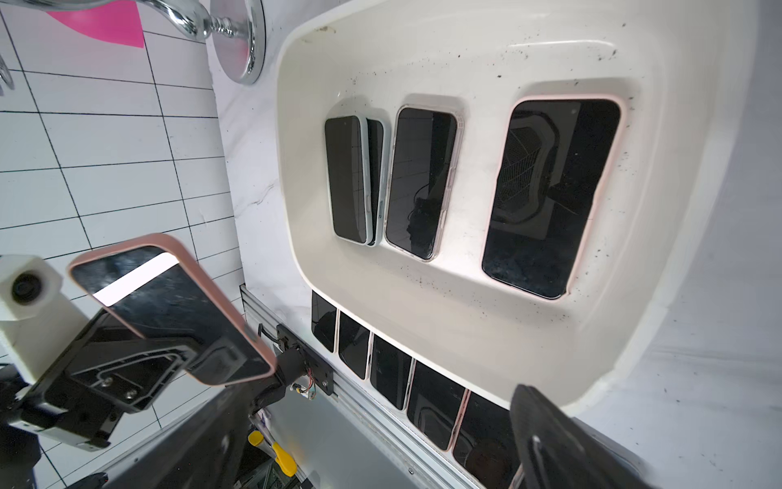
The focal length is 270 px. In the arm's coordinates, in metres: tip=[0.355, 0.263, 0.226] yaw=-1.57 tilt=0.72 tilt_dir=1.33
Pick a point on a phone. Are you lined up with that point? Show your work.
Phone: pixel (145, 279)
Spot straight below the gripper: (529, 252)
Offset right in the picture ≈ -0.148 m
Offset up in the picture ≈ 0.012 m (measured parallel to the ground, though from here the point appears below the landing spot)
Picture right, in the arm's axes = (cos(yaw), sin(yaw)) = (cos(-1.57), sin(-1.57)) = (0.001, -1.000)
Picture up, in the arm's axes = (-sin(yaw), cos(yaw)) = (1.000, 0.001)
Move = offset right · picture right + offset up · picture up = -0.148 · (0.001, -1.000) + 0.012 · (1.000, 0.001) = (0.012, 0.148) m
New position = tip + move = (0.355, 0.263) + (0.012, 0.148) = (0.367, 0.411) m
Distance to move = √(0.012² + 0.148²) = 0.148 m
Lined up (within 0.02 m)? 0.148 ≥ 0.02, so no
